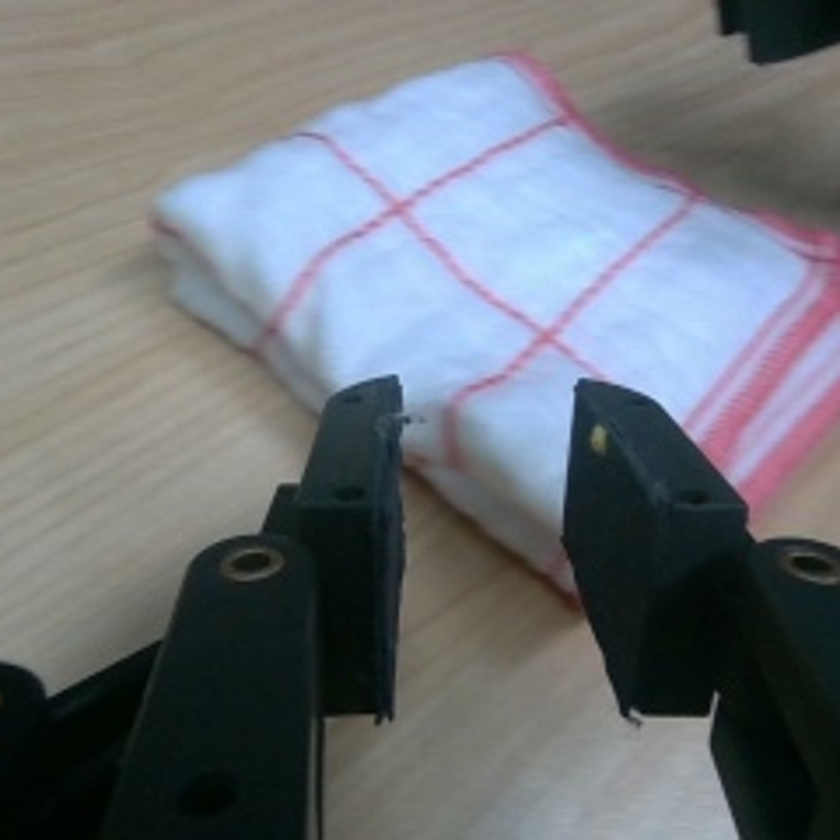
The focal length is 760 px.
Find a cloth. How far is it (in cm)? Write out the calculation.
Position in the image: (498, 278)
Endpoints: (301, 130), (786, 474)
Apparent span = √((786 - 301)² + (474 - 130)²) = 595 px
True span ≈ 13.8 cm
Depth = focal length · true span / apparent span = 760 · 13.8 / 595 = 17.6 cm
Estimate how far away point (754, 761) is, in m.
0.068
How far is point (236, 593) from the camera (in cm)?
6.7
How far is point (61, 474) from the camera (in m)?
0.145
